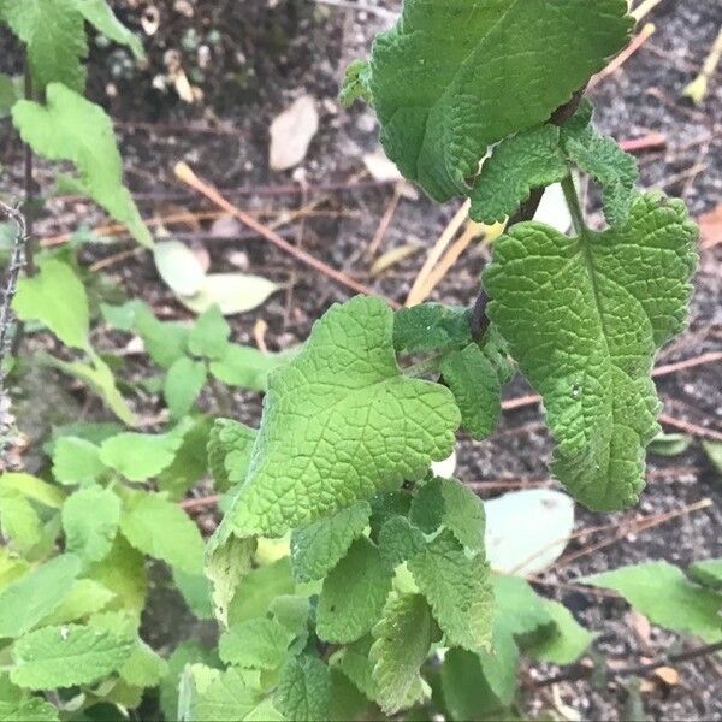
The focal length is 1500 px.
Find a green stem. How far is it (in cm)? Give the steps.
Position in the image: (574, 205)
Opposite edges: (567, 176), (581, 232)
Apparent span = √((581 − 567)² + (232 − 176)²) = 58 px
True span ≈ 1.4 cm
Depth = focal length × true span / apparent span = 1500 × 1.4 / 58 = 36.2 cm
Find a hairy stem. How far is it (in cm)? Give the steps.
Position in the image: (522, 215)
Opposite edges: (472, 336), (585, 86)
Apparent span = √((585 − 472)² + (336 − 86)²) = 274 px
True span ≈ 6.7 cm
Depth = focal length × true span / apparent span = 1500 × 6.7 / 274 = 36.7 cm
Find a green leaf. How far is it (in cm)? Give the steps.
Position in the image: (595, 336)
Opposite edges: (590, 507), (602, 232)
Apparent span = √((602 − 590)² + (507 − 232)²) = 275 px
True span ≈ 6.4 cm
Depth = focal length × true span / apparent span = 1500 × 6.4 / 275 = 34.9 cm
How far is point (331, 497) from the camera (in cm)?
35.7
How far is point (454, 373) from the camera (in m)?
0.384
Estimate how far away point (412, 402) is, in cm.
36.7
